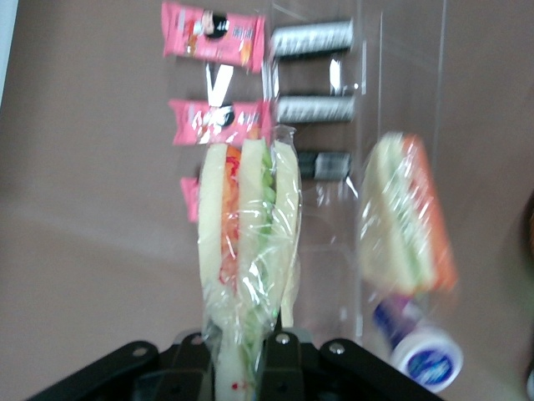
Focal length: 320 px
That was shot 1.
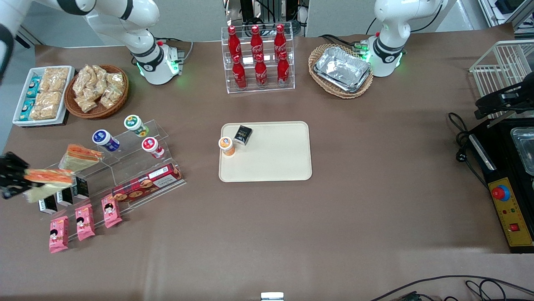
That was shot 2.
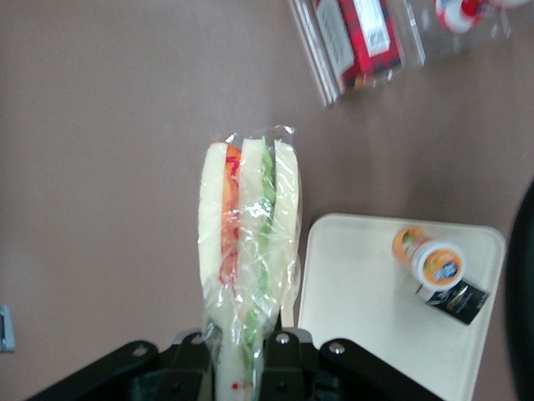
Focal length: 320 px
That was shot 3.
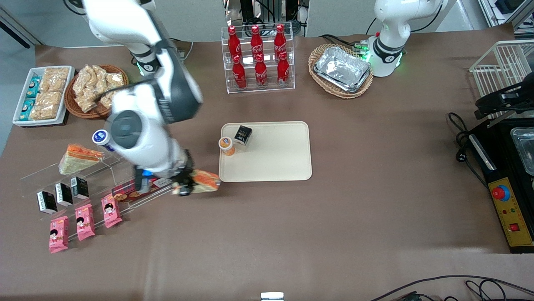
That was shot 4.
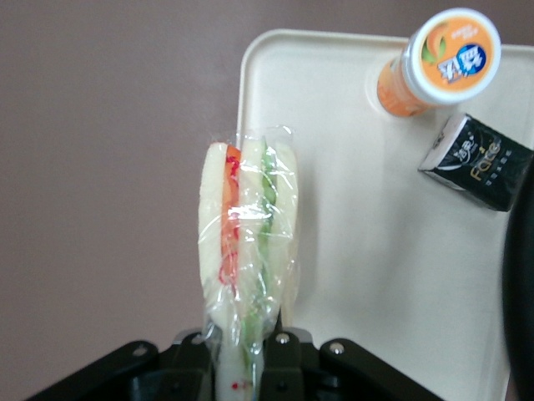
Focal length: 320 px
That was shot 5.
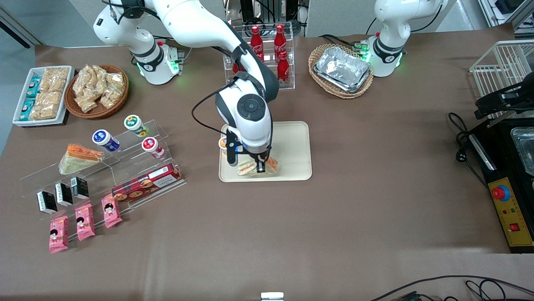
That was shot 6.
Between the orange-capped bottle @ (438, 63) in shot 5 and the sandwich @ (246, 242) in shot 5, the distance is 16 centimeters.
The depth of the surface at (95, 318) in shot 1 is 53 centimeters.
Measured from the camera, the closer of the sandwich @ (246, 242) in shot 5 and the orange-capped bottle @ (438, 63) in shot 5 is the sandwich.
